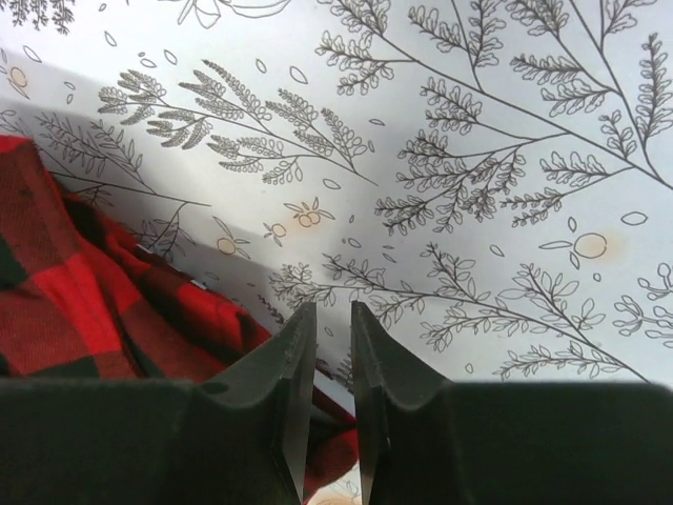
distance camera point (x=478, y=214) Answer: approx. 13.4 cm
Could you estimate how far point (x=374, y=231) is from the camera? Answer: approx. 14.9 cm
Range to point (x=643, y=479)? Answer: approx. 3.0 cm
Tell me how far it is between point (x=374, y=231) and point (x=643, y=479). Answer: approx. 12.3 cm
Using depth, how far is point (x=605, y=104) from point (x=3, y=177)? Answer: approx. 18.0 cm
depth of point (x=3, y=177) relative to point (x=605, y=104), how much more Answer: approx. 2.1 cm
At what distance from the camera does point (x=605, y=370) appear? Answer: approx. 14.8 cm
